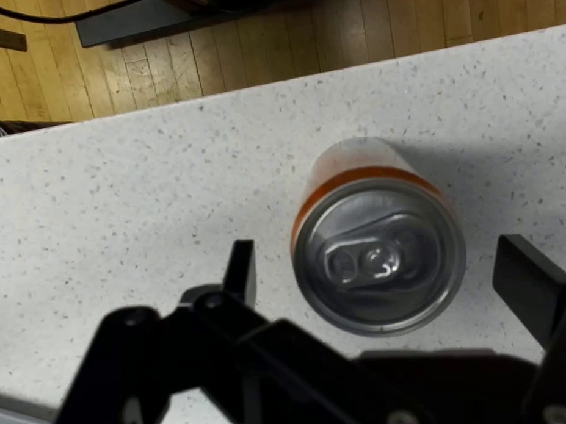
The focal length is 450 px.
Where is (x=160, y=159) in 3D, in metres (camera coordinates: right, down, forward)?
(-0.067, -0.029, 0.246)

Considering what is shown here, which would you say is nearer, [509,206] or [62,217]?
[509,206]

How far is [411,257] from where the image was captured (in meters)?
0.138

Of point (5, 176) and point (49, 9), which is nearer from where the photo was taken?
point (5, 176)

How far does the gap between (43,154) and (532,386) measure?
25.8cm

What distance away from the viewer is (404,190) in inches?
5.31

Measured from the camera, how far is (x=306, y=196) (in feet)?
0.502

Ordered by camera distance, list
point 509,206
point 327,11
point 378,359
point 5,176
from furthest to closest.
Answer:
point 327,11 > point 5,176 > point 509,206 > point 378,359

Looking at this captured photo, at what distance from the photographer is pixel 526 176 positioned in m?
0.227

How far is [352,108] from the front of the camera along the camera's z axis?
22.8 cm

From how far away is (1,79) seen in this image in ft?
3.990

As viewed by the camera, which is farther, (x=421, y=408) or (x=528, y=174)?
(x=528, y=174)

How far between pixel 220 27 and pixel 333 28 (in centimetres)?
28.1

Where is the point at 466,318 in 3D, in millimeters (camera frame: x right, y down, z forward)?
(103, 60, 251)

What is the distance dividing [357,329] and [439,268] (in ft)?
0.110

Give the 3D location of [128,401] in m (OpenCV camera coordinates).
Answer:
(-0.029, 0.035, 0.084)

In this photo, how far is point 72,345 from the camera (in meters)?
0.282

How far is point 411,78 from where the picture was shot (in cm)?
22.1

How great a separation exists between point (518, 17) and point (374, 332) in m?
1.145

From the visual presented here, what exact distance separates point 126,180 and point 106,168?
0.013 meters

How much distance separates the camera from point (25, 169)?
25.7 centimetres

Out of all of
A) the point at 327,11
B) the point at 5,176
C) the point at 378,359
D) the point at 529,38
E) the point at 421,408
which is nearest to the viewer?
the point at 421,408

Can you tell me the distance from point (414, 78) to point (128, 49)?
110.4cm
